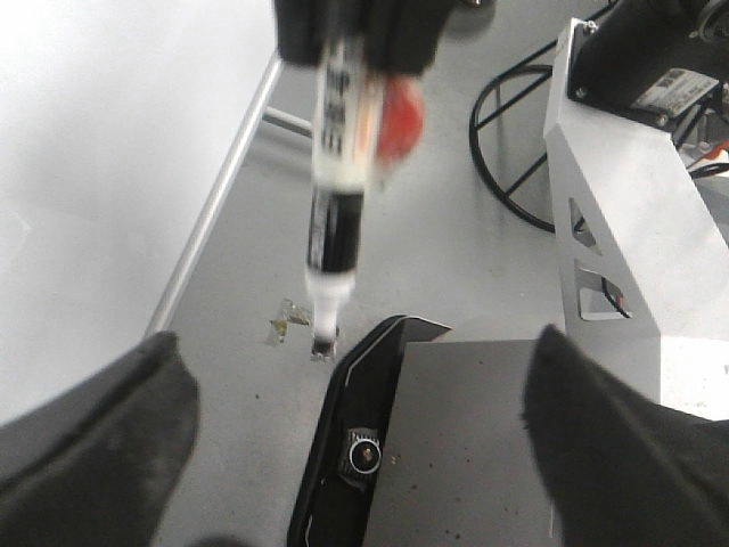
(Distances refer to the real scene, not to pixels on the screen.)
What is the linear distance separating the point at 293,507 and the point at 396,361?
323 millimetres

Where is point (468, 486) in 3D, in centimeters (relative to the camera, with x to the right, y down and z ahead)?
(12.1, 28.0, 66.1)

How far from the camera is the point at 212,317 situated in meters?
1.123

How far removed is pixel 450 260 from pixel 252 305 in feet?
1.567

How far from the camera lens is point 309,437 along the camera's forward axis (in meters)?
1.068

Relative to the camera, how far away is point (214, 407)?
3.443ft

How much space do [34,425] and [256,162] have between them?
1.242 m

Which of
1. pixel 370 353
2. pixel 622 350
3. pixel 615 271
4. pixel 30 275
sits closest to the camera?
pixel 30 275

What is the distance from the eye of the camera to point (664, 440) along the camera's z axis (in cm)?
7.4

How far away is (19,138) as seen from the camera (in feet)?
0.986

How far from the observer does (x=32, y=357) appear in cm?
32.4

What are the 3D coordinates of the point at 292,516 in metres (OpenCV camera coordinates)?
(-0.132, 0.483, 1.012)

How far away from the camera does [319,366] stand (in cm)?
112.6

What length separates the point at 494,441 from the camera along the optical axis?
0.655 m

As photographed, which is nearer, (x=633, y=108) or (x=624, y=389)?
(x=624, y=389)

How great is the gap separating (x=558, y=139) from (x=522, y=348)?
306 mm

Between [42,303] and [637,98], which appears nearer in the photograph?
[42,303]
